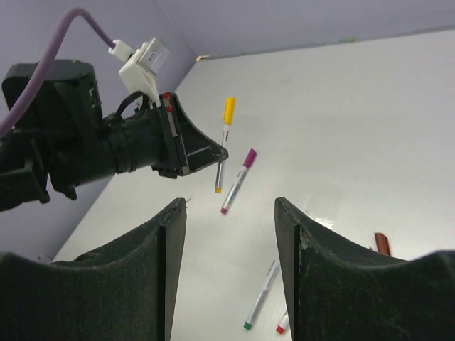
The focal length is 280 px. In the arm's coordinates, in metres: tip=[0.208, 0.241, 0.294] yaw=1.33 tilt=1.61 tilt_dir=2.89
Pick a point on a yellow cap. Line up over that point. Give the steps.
Yellow cap: pixel (229, 106)
Spot straight below the gripper: (336, 320)
Error right in the picture ≈ -0.055 m
Error up in the picture ≈ 0.247 m
Picture right, in the arm's axes = (cos(yaw), sin(yaw)) = (cos(1.33), sin(1.33)) = (0.238, 0.971)
Picture up, in the arm's axes = (-sin(yaw), cos(yaw)) = (-0.971, 0.238)
Move = error right * picture right + error up * picture up = -0.055 * (0.238, 0.971) + 0.247 * (-0.971, 0.238) = (-0.253, 0.005) m
Target = tip + move = (0.208, 0.241) + (-0.253, 0.005) = (-0.045, 0.246) m
Length of the move = sqrt((-0.253)^2 + 0.005^2) = 0.253 m
Already lined up (within 0.02 m)? 0.253 >= 0.02, so no
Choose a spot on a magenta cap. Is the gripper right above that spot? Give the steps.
Magenta cap: pixel (252, 155)
Spot straight below the gripper: (336, 320)
Error right in the picture ≈ -0.086 m
Error up in the picture ≈ 0.297 m
Picture right, in the arm's axes = (cos(yaw), sin(yaw)) = (cos(1.33), sin(1.33)) = (0.238, 0.971)
Picture up, in the arm's axes = (-sin(yaw), cos(yaw)) = (-0.971, 0.238)
Move = error right * picture right + error up * picture up = -0.086 * (0.238, 0.971) + 0.297 * (-0.971, 0.238) = (-0.309, -0.013) m
Target = tip + move = (0.208, 0.241) + (-0.309, -0.013) = (-0.101, 0.228) m
Length of the move = sqrt((-0.309)^2 + (-0.013)^2) = 0.309 m
Lined up (within 0.02 m)? 0.309 >= 0.02, so no
